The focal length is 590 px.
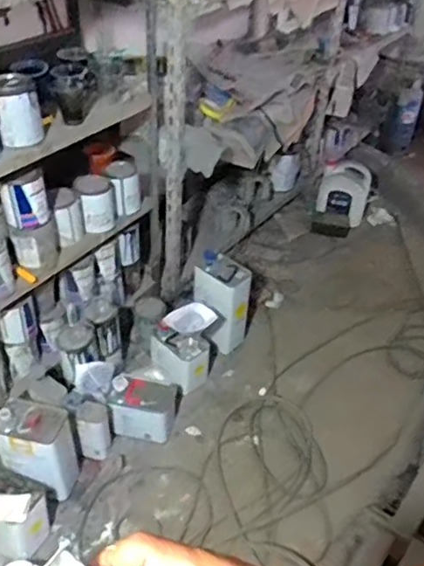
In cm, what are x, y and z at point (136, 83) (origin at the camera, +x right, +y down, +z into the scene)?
(-21.6, -57.1, 169.6)

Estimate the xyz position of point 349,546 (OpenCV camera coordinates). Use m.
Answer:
(0.351, 0.672, 1.496)

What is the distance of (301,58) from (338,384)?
1.273 meters

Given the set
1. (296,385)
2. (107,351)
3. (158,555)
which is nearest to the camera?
(158,555)

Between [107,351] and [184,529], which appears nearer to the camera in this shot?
[184,529]

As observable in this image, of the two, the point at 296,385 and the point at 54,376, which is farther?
the point at 296,385

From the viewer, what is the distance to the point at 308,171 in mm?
2660

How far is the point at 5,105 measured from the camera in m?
1.310

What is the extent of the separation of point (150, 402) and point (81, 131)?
0.762 metres

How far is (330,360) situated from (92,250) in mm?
902

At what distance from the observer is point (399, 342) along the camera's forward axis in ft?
6.772

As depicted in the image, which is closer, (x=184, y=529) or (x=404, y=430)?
(x=184, y=529)

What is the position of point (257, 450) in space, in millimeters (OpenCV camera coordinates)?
(133, 486, 1710)

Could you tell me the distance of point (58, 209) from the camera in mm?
1625

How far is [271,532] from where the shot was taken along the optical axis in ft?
4.902

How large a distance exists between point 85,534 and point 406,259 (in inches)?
64.74

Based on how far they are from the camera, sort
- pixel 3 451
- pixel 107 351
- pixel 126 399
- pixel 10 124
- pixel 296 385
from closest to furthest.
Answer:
pixel 10 124 < pixel 3 451 < pixel 126 399 < pixel 107 351 < pixel 296 385

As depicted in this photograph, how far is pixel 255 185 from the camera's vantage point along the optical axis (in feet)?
8.248

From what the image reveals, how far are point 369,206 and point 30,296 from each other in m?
1.709

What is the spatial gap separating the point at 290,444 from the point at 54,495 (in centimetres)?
67.1

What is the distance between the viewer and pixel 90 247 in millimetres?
1754

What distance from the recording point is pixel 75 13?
1723 mm

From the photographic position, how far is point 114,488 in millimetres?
1598
